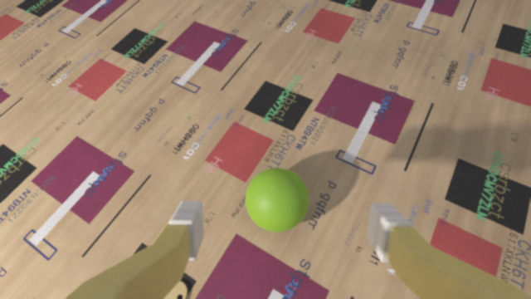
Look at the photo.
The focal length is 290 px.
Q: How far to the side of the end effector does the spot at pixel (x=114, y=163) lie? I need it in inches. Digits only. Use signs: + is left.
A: 5
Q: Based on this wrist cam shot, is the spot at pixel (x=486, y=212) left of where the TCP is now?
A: No
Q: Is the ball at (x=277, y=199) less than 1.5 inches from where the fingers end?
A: No
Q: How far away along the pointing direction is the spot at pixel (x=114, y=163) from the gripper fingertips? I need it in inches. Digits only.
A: 5
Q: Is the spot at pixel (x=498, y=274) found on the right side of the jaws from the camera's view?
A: Yes
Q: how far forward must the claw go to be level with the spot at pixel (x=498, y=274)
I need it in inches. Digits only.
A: 2
